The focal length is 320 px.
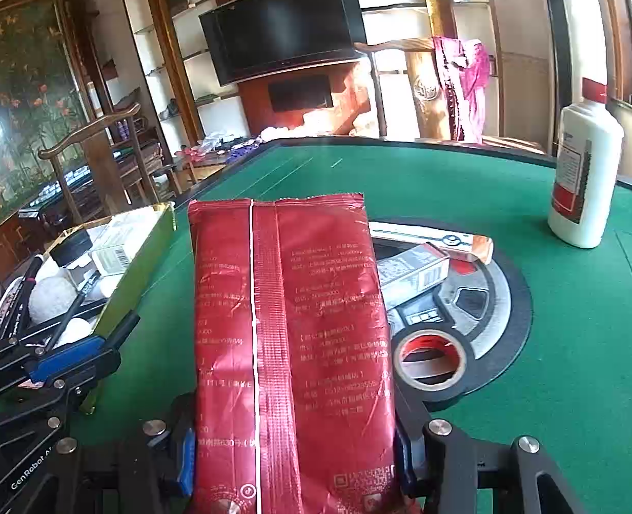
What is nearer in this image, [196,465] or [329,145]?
[196,465]

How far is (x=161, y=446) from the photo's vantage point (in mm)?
66

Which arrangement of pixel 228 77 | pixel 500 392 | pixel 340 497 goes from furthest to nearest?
pixel 228 77, pixel 500 392, pixel 340 497

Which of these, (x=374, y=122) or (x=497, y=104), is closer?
(x=497, y=104)

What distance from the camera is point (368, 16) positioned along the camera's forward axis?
1.66 m

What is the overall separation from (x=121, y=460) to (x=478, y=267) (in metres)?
0.30

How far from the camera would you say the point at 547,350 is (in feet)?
0.60

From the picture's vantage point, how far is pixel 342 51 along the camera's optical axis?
1.79m

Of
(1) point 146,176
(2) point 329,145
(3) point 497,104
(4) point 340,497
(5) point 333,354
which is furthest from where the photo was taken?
(3) point 497,104

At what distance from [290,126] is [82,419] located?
2520mm

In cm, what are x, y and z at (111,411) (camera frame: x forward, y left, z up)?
(19.8, 16.8, -12.5)

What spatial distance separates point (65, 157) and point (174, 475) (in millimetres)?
3467

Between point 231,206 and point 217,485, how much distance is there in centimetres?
10.5

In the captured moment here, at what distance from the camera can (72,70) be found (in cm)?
206.9

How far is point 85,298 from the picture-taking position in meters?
0.28

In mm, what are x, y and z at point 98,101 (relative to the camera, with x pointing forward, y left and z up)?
(2502, 2284, 1750)

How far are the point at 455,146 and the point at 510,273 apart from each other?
37.3cm

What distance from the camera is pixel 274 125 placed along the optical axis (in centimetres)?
245.6

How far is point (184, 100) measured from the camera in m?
2.50

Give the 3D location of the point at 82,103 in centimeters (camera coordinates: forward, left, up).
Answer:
(231.0, 234.6, 165.7)

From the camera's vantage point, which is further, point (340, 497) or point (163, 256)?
point (163, 256)

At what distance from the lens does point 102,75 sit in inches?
95.25

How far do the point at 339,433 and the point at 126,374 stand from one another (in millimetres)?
238
